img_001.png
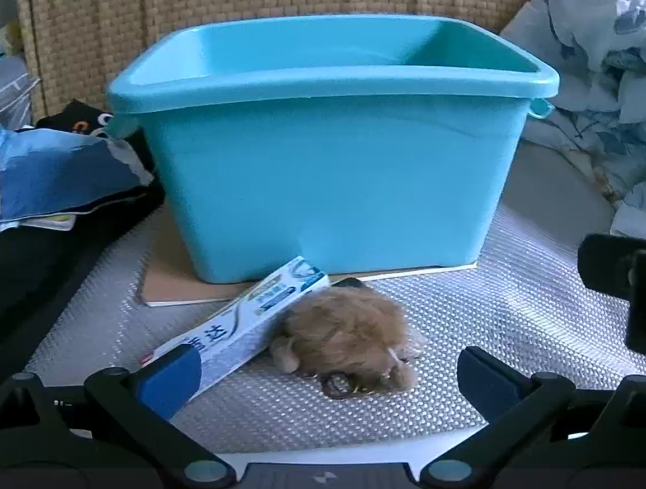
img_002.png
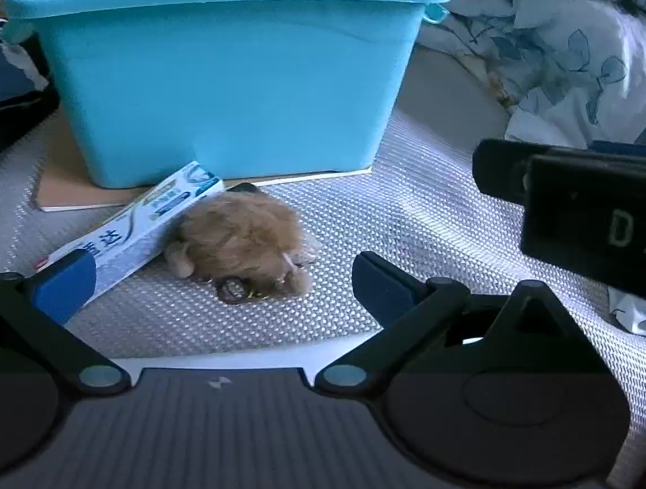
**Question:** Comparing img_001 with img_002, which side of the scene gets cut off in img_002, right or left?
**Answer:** left

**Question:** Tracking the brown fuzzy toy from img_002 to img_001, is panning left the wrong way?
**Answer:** yes

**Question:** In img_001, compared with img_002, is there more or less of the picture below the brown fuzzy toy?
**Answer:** less

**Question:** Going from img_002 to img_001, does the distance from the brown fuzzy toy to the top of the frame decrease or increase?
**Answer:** increase

